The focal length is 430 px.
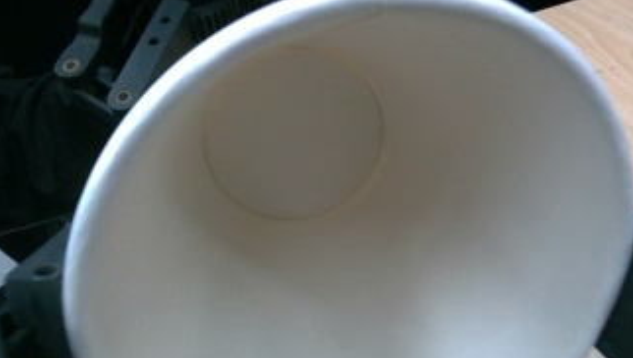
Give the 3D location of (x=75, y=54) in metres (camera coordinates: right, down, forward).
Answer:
(-0.076, -0.039, 0.133)

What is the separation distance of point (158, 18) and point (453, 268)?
4.78 inches

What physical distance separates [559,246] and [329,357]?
0.052m

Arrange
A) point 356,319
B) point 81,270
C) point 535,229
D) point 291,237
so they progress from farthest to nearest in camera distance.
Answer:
point 291,237, point 356,319, point 535,229, point 81,270

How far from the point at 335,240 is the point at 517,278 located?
0.050 metres

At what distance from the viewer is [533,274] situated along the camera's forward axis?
3.22 inches

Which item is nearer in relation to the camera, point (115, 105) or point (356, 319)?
point (356, 319)

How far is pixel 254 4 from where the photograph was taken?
0.509 ft

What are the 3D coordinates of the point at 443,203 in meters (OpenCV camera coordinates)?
(0.030, 0.006, 0.101)

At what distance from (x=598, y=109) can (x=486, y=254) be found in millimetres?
38

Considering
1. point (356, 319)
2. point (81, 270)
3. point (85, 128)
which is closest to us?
point (81, 270)

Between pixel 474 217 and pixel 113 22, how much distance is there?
12.6 cm

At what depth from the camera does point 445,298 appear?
0.313 feet

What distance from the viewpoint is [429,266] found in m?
0.101

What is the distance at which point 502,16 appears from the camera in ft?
0.182

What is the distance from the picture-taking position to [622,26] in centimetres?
39.5

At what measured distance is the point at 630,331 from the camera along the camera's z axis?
71 millimetres

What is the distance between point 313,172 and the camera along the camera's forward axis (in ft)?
0.406

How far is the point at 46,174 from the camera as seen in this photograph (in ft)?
0.985

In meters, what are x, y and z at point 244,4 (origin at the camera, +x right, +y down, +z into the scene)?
(-0.026, -0.064, 0.155)

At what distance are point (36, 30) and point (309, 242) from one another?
1088 millimetres

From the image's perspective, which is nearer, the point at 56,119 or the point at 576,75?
the point at 576,75

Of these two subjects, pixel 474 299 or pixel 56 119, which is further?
pixel 56 119
